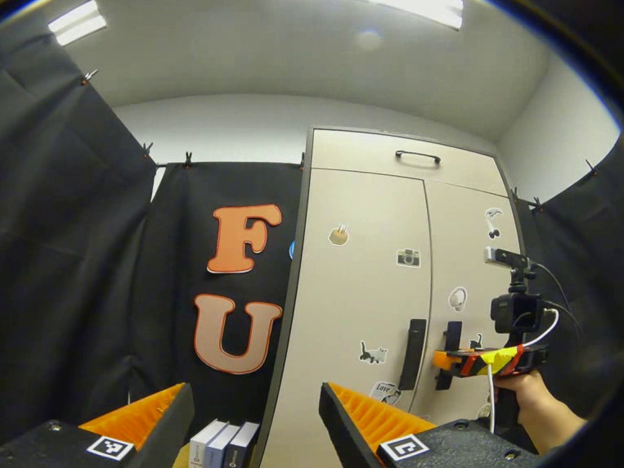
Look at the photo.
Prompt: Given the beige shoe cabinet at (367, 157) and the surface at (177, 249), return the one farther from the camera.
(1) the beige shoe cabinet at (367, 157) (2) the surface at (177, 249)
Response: (2)

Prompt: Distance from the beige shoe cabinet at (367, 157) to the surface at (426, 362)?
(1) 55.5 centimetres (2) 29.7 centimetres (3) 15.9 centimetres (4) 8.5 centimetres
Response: (1)

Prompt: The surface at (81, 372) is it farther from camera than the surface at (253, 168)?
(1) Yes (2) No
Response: (2)

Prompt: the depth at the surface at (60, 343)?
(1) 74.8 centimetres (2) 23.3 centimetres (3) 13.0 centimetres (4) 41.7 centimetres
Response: (4)

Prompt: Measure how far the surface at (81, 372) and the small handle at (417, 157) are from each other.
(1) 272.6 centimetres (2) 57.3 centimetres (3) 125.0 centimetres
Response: (3)

